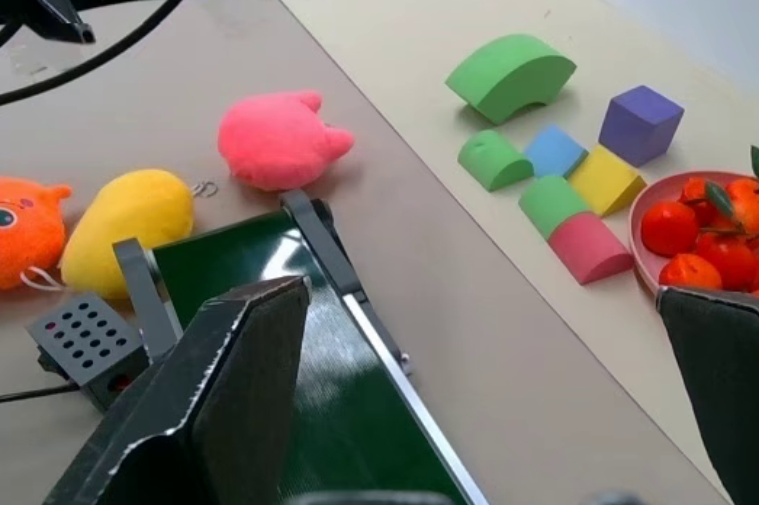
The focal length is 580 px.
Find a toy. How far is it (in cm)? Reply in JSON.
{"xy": [279, 145], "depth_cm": 44.2}
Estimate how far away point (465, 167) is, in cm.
51.5
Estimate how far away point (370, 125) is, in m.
0.562
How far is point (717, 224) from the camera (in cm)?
44.4
